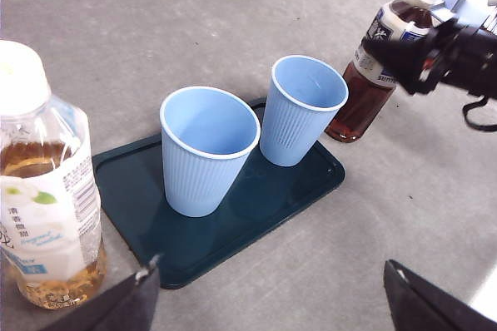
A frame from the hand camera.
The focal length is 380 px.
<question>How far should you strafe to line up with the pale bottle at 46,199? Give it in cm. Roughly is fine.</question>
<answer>left by 11 centimetres</answer>
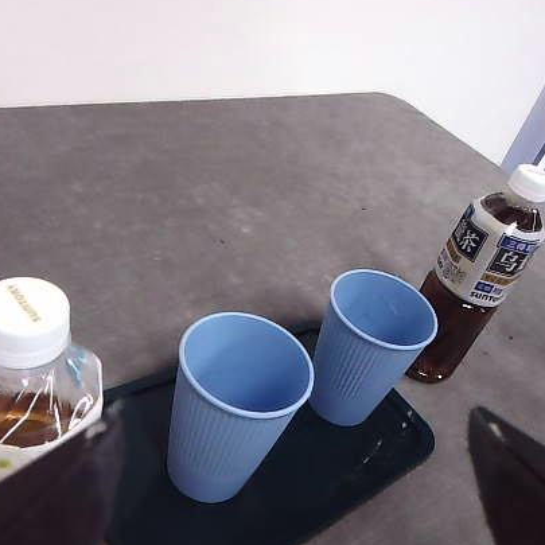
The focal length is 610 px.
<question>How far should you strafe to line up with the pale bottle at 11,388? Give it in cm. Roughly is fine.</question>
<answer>left by 10 centimetres</answer>
